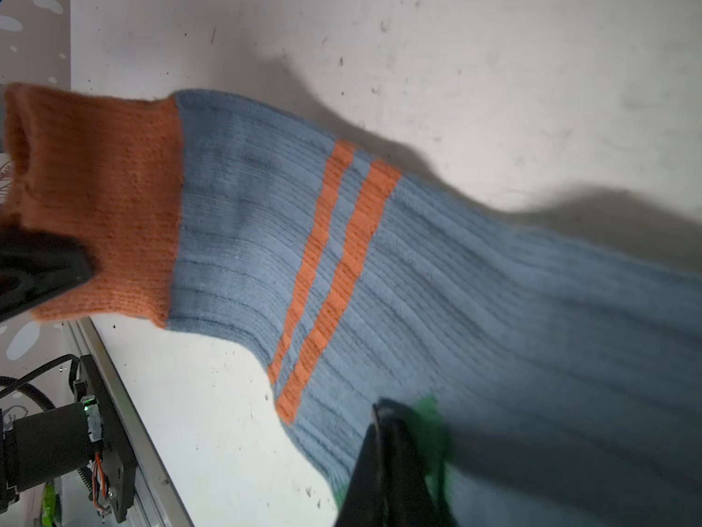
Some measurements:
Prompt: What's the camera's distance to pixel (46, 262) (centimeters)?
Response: It's roughly 10.0 cm from the lens.

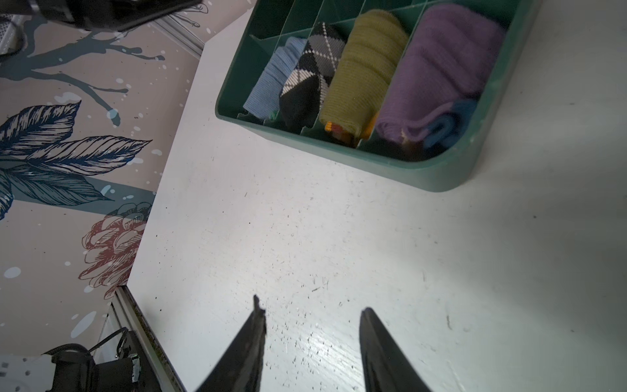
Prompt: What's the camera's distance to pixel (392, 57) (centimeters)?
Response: It's roughly 16.6 cm from the lens.

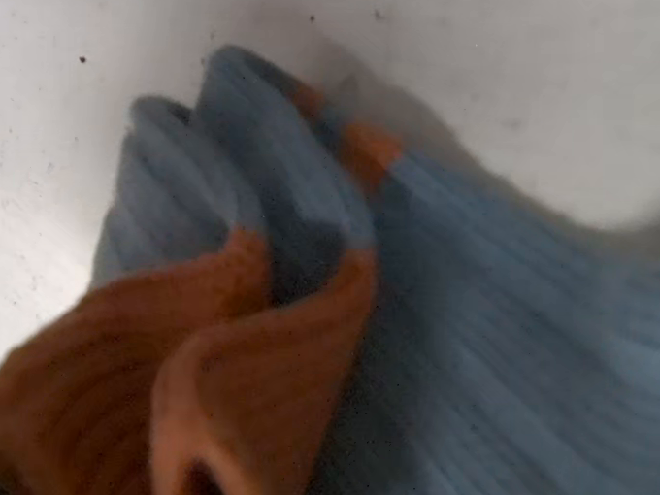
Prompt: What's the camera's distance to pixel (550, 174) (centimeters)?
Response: It's roughly 7.9 cm from the lens.

